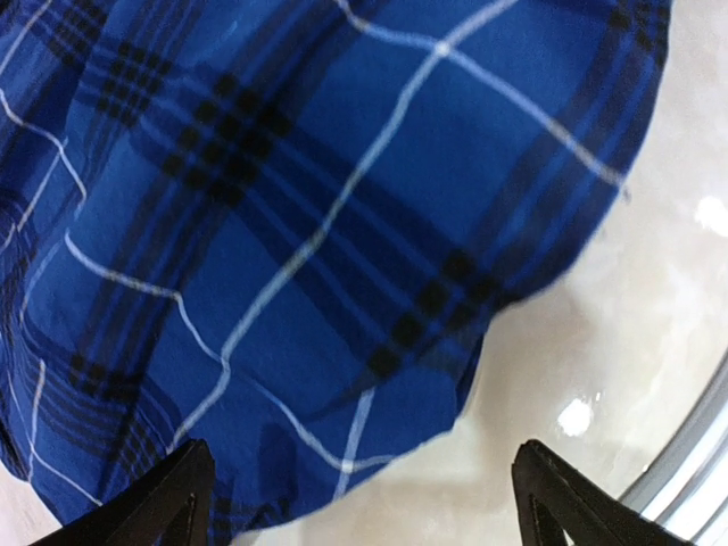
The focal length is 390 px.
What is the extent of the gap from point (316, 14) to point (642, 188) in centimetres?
13.2

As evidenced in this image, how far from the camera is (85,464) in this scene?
0.14 metres

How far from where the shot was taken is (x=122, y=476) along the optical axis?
0.14 meters

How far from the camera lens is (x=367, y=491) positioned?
131mm

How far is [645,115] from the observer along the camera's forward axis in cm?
8.2

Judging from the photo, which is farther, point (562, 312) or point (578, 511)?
point (562, 312)

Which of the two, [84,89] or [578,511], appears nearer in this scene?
[578,511]

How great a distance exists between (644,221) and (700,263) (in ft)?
0.10

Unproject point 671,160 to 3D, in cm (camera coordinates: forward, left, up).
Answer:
(11.2, -11.9, 4.1)

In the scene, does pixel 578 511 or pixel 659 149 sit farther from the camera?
pixel 659 149

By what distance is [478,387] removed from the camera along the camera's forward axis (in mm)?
125

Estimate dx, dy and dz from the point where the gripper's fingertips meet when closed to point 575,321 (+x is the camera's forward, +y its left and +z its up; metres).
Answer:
(0.026, -0.073, 0.034)

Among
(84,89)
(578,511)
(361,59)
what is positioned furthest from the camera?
(84,89)

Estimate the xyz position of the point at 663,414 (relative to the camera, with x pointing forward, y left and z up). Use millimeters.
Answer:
(108, -114, -56)

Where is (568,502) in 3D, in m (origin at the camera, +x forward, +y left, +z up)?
(0.063, -0.043, -0.049)

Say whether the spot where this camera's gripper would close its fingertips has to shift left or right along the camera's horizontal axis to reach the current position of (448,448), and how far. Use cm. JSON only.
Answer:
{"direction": "right", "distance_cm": 3.1}

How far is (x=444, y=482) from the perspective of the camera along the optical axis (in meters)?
0.12

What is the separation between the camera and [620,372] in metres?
0.11

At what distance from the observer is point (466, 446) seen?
4.89 inches

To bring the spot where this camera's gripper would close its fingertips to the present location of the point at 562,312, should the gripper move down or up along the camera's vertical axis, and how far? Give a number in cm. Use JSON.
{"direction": "up", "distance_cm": 3.7}

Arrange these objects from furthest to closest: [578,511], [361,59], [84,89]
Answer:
[84,89], [361,59], [578,511]

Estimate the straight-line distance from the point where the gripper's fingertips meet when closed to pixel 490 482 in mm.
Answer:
61

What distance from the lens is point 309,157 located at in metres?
0.12

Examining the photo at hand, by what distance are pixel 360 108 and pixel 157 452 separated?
0.518 feet

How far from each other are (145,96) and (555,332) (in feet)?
0.66

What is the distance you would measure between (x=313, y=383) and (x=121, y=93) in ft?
0.55

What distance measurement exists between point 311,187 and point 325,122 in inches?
0.83
